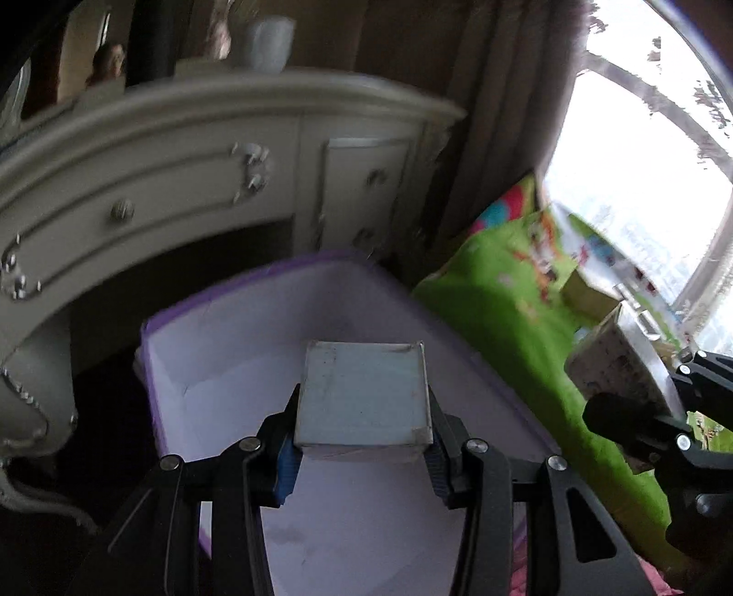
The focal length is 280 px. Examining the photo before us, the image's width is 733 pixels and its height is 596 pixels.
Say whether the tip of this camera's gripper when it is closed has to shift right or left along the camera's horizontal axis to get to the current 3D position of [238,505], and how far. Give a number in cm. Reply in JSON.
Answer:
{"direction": "left", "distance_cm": 2.8}

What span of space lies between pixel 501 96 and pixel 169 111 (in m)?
0.56

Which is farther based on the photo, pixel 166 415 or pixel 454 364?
pixel 454 364

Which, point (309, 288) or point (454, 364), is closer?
point (454, 364)

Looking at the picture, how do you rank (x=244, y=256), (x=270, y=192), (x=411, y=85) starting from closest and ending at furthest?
(x=270, y=192)
(x=244, y=256)
(x=411, y=85)

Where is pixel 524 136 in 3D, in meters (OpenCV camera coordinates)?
(0.323, -0.356, 0.406)

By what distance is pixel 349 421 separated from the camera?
0.265 feet

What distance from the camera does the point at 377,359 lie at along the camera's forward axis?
92 millimetres

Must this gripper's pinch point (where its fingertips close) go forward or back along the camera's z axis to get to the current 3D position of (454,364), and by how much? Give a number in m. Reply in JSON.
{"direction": "forward", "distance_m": 0.116}

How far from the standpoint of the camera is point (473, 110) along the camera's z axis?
0.43 metres

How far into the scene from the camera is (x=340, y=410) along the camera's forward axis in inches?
3.26

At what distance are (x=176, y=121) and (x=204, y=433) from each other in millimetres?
317

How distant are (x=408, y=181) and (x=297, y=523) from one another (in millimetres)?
553

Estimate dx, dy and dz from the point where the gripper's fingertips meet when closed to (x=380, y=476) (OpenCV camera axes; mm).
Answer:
(19, 122, 116)

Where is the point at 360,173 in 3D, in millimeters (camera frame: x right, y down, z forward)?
(-1, -215, 388)

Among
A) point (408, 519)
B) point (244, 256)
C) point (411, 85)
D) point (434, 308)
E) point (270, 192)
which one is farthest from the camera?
point (411, 85)

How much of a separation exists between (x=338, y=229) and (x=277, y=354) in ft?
0.73

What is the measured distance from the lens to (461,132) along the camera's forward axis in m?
0.47

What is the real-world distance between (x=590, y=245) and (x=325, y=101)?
67.4 centimetres

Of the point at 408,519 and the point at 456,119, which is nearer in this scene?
the point at 408,519

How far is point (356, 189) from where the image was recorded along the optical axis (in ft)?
1.33

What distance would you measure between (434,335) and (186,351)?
0.24 m

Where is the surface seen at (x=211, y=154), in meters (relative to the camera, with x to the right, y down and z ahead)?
(-0.165, -0.177, 0.241)

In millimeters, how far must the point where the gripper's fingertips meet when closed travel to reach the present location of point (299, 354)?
214

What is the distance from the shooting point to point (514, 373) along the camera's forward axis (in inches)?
9.31

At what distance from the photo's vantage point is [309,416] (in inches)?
3.23

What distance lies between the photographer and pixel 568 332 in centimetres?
28.2
